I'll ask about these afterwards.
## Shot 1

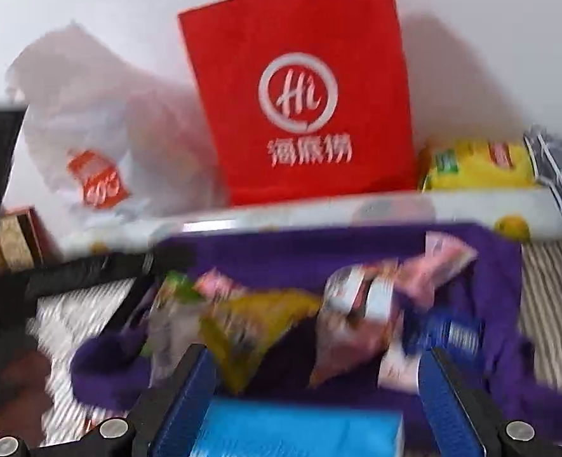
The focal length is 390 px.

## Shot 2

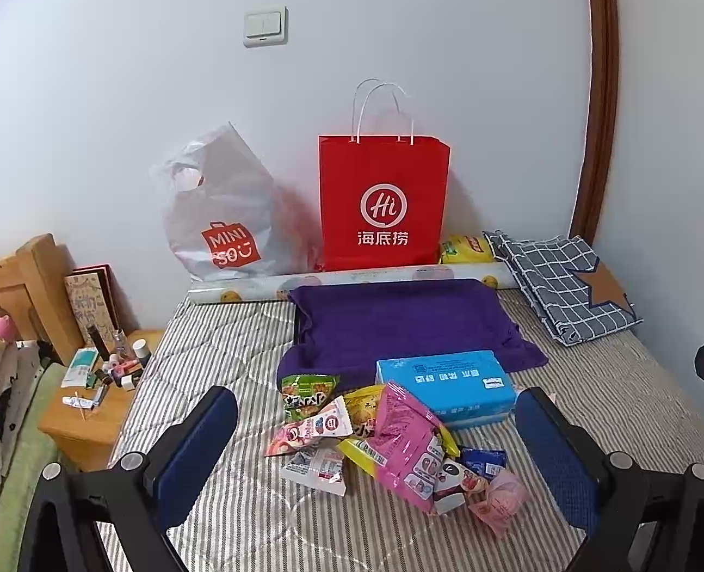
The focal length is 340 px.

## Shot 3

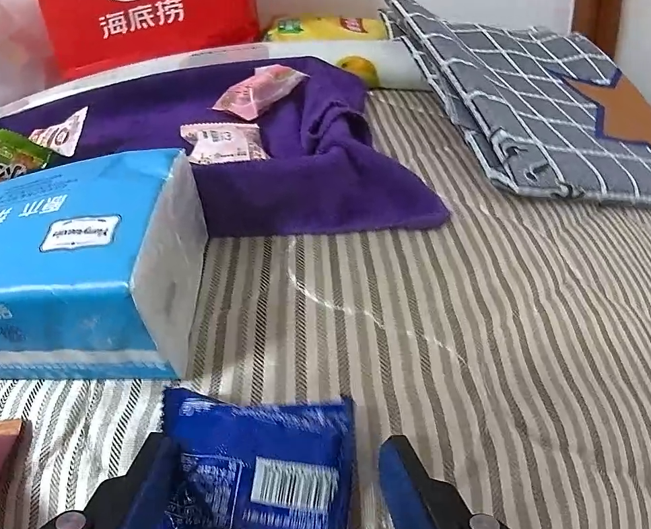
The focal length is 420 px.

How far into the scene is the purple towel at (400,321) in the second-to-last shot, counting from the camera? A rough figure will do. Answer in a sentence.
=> It's 54 cm away.
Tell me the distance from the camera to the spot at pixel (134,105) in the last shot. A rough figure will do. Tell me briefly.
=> 33 cm.
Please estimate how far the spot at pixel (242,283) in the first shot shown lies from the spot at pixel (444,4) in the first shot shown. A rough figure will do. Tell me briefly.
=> About 41 cm apart.
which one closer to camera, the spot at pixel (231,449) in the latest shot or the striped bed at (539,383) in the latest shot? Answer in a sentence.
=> I'd say the spot at pixel (231,449) in the latest shot.
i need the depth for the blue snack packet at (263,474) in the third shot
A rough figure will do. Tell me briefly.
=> 9 cm.
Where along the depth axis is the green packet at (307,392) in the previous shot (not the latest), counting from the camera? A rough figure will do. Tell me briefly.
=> Somewhere near 36 cm.
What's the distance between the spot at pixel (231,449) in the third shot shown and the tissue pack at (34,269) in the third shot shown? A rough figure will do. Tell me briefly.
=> Around 8 cm.
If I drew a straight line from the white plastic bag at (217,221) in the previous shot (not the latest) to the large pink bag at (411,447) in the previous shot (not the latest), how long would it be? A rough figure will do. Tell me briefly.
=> Roughly 46 cm in a straight line.
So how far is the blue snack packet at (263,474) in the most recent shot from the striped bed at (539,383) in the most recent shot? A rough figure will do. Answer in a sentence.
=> That's roughly 11 cm.
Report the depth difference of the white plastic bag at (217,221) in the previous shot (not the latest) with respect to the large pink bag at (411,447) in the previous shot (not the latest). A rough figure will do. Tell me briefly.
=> Close to 27 cm.
